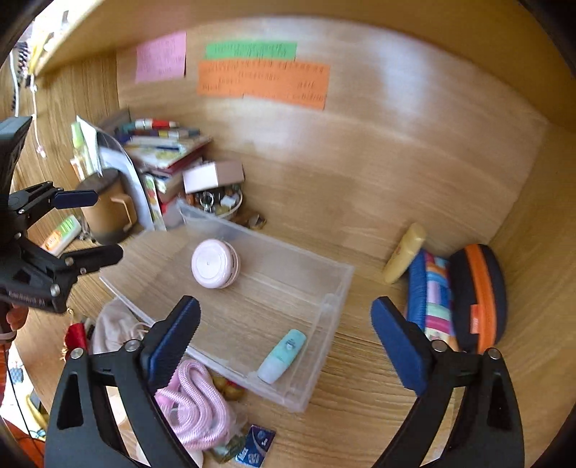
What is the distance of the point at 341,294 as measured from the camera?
0.214 meters

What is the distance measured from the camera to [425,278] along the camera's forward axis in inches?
9.97

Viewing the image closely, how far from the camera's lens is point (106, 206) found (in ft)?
0.874

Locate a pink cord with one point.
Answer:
(194,403)

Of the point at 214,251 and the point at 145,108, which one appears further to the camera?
the point at 145,108

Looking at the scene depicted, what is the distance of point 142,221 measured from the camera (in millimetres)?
351

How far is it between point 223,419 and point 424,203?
0.348 m

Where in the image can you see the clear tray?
(324, 310)

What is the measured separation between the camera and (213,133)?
330 mm

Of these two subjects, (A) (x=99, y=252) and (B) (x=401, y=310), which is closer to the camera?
(A) (x=99, y=252)

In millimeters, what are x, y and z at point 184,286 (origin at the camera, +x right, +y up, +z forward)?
(-139, -65, 286)

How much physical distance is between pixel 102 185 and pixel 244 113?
24.9 centimetres

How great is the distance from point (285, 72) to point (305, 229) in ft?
0.831

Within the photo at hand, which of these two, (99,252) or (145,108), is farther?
(145,108)

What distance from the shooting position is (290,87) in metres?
0.245

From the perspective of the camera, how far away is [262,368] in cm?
20.9

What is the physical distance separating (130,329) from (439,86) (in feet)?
1.471

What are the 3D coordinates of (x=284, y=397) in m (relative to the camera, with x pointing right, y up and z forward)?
(0.000, -0.121, 0.140)

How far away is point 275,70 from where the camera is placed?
0.234 metres
